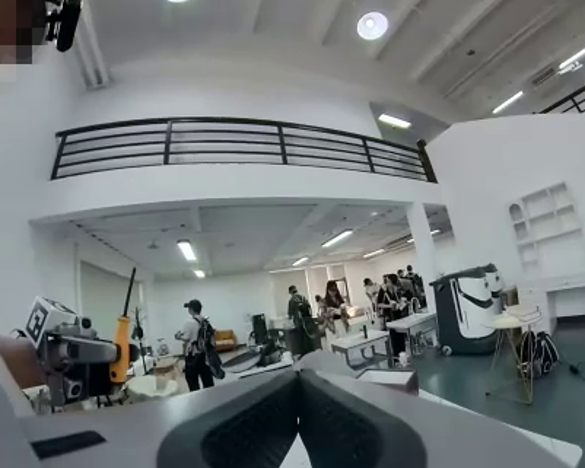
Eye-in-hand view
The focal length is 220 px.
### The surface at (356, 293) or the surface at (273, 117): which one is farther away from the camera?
the surface at (356, 293)

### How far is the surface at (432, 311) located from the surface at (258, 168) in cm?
329 cm

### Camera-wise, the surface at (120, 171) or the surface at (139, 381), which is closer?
the surface at (120, 171)

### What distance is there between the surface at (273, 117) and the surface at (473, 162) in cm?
338 cm

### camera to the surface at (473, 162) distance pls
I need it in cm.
304 cm

